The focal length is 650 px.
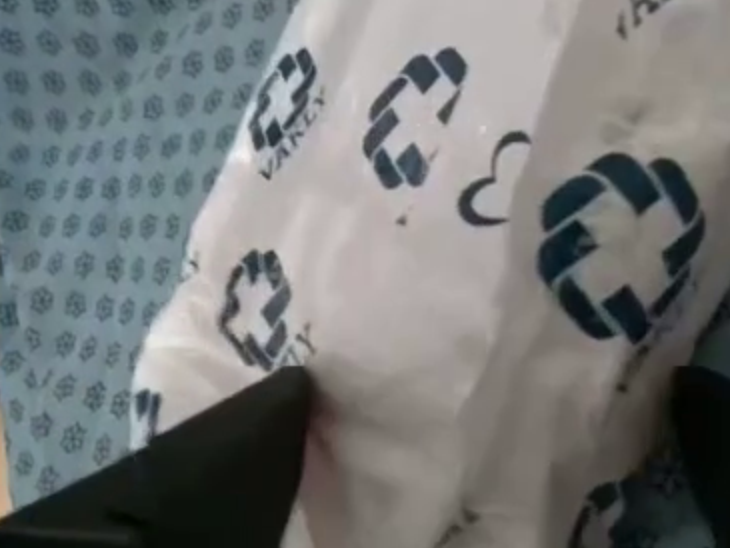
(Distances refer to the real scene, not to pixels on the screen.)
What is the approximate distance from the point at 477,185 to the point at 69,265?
19.8cm

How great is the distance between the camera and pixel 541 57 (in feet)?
0.267

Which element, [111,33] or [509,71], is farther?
[111,33]

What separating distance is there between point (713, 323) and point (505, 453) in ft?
0.153

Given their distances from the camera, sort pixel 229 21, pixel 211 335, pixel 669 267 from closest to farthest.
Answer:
pixel 669 267 → pixel 211 335 → pixel 229 21

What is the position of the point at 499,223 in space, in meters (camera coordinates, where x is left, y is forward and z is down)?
(-0.017, 0.082, -0.007)

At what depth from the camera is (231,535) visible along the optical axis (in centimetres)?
7.7

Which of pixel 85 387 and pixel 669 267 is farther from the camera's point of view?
pixel 85 387

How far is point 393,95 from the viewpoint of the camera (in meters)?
0.102

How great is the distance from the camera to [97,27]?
0.251 metres

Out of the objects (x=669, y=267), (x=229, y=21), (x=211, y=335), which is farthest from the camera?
(x=229, y=21)

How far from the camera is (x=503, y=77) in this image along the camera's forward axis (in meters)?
0.086

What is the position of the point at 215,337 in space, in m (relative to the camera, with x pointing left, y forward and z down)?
(0.028, 0.124, 0.012)

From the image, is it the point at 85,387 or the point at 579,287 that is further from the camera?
the point at 85,387

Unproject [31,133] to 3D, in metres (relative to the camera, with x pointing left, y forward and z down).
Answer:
(0.132, 0.270, -0.056)

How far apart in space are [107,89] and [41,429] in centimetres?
12.7

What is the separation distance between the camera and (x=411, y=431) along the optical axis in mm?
90

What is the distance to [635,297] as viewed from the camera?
79 mm

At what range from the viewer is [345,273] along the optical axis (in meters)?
0.101

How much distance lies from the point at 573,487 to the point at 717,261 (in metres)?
0.037

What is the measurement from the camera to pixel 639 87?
0.255 feet

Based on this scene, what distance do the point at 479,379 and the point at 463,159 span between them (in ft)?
0.098

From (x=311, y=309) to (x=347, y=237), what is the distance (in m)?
0.013
